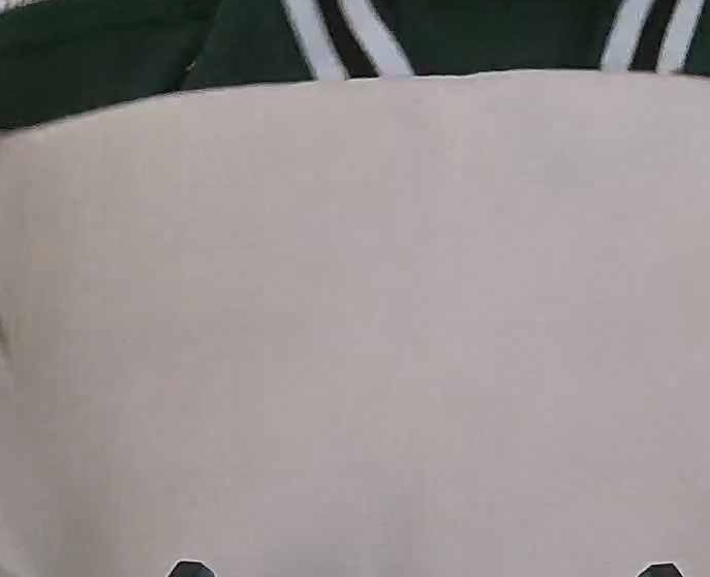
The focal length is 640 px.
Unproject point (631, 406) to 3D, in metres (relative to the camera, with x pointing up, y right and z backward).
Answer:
(-0.028, 0.067, -0.143)

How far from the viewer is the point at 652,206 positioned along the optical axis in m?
0.157

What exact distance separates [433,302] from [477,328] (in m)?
0.013

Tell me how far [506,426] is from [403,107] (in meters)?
0.089

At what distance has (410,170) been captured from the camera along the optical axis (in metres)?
0.165

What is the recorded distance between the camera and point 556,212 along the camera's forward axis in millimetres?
159

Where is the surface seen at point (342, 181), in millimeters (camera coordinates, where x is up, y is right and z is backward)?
(28, -3, -166)

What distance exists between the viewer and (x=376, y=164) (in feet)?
0.545

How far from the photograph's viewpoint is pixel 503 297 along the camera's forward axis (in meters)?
0.154

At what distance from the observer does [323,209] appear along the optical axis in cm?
16.5

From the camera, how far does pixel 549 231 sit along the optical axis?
0.157 m

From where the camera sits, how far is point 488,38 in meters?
0.183

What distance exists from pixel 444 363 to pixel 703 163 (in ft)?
0.306

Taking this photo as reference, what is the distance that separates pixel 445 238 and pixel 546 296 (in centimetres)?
2.9

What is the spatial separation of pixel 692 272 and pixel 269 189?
0.374ft

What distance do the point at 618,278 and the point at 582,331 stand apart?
18 millimetres

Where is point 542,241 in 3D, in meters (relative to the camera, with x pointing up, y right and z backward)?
(0.013, 0.047, -0.157)

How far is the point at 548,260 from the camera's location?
0.156m
